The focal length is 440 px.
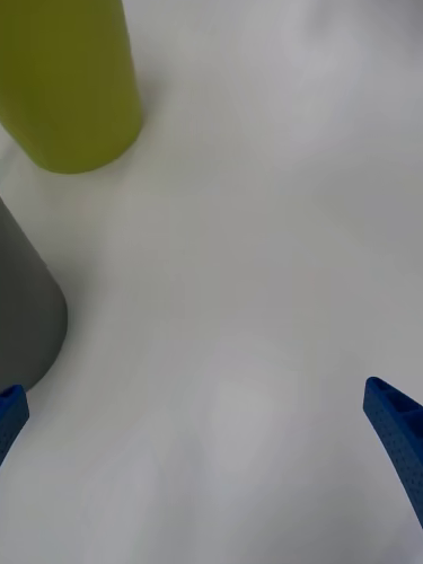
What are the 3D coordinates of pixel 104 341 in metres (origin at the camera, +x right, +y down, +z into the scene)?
(-0.102, 0.056, 0.421)

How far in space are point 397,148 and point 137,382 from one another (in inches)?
14.55

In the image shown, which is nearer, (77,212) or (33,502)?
(33,502)

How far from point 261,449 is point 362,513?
0.087 m

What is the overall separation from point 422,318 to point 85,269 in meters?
0.328

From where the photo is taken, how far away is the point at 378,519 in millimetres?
336

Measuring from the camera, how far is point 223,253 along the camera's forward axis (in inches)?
17.65

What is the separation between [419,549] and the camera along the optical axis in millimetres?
326

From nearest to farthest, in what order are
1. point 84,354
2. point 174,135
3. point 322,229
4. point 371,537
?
1. point 371,537
2. point 84,354
3. point 322,229
4. point 174,135

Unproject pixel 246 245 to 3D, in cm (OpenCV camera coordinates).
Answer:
(3.5, -3.7, 44.9)

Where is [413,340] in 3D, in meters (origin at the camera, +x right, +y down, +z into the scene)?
(0.176, 0.050, 0.390)

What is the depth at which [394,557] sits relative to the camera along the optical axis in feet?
1.066

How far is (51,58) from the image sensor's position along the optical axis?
374 mm

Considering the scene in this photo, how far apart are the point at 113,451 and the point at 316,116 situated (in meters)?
0.420

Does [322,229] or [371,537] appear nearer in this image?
[371,537]

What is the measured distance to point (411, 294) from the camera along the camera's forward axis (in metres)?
0.409

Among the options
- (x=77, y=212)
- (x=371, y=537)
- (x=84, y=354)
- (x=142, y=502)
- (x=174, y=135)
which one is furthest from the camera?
(x=174, y=135)

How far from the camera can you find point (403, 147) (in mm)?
484

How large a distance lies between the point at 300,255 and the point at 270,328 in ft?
0.270

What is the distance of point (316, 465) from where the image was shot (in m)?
0.356

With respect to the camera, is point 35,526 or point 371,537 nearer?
point 371,537

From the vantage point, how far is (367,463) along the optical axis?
1.157 ft

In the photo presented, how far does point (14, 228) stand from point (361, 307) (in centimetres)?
30.4
